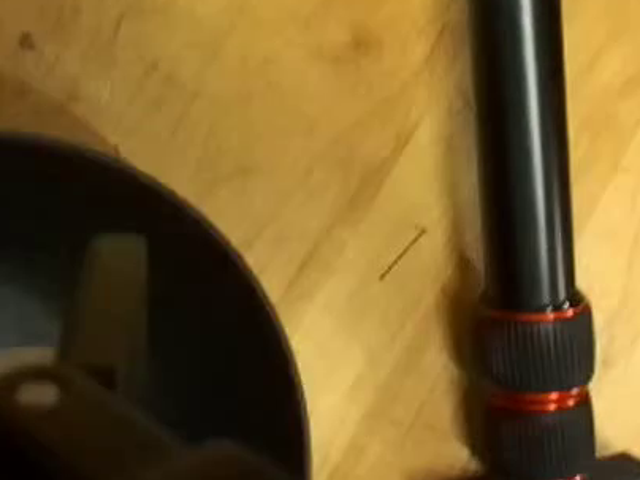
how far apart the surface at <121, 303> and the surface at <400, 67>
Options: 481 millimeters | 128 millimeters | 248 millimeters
248 millimeters
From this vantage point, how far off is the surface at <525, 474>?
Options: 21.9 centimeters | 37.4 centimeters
37.4 centimeters
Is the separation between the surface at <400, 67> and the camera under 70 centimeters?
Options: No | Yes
Yes
